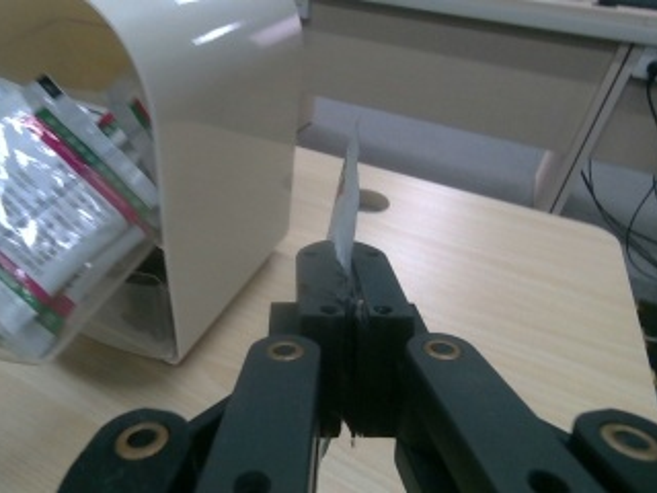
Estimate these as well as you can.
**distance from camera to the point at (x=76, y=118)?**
16.8cm

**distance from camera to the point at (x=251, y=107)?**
24.2cm

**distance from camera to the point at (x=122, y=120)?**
17.7cm

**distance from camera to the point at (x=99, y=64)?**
25.6cm

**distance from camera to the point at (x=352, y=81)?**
153.1cm

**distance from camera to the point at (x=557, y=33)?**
125.6cm

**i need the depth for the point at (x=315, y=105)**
194.3cm

